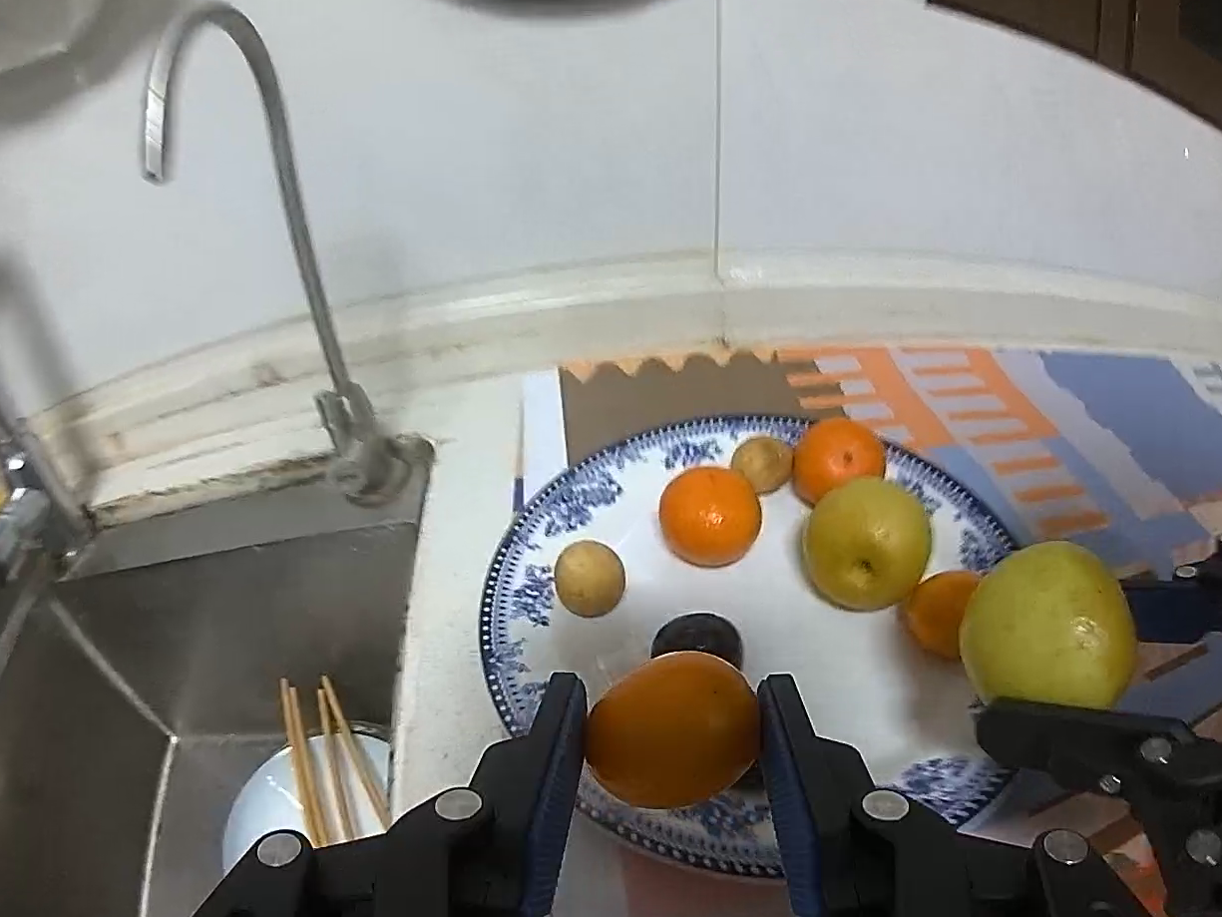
In terms of width, is the orange fruit at pixel column 674, row 733 smaller than 0.88 inches?
Answer:
No.
What is the camera-frame offset (left/right, up/down, forward/back) of the blue-and-white plate at pixel column 518, row 596 relative to the orange fruit at pixel column 674, row 733? (Unit: inches) Count right and down and forward as positive.
Answer:
(-2.3, -0.5, 4.8)
